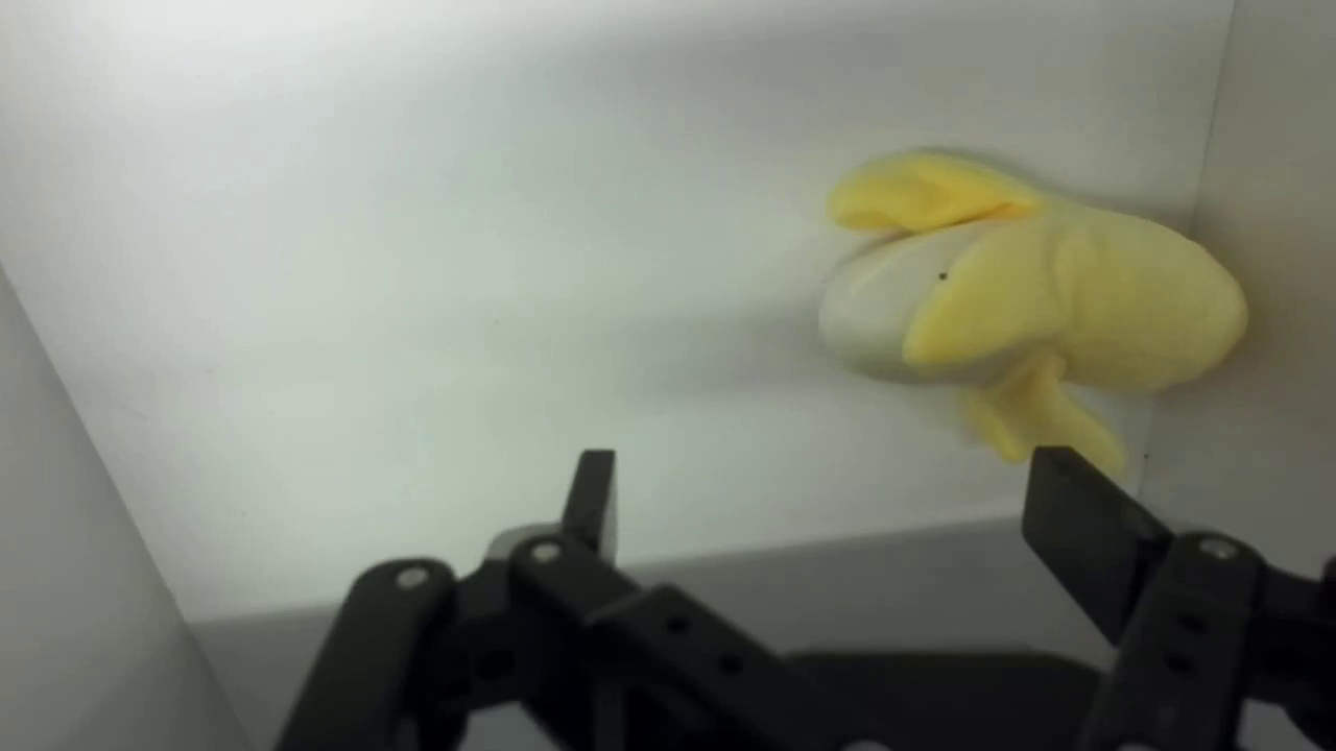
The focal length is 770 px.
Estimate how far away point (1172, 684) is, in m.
0.08
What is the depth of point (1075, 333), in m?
0.20
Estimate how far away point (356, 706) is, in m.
0.09
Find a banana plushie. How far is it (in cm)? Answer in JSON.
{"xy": [1044, 297], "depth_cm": 19.6}
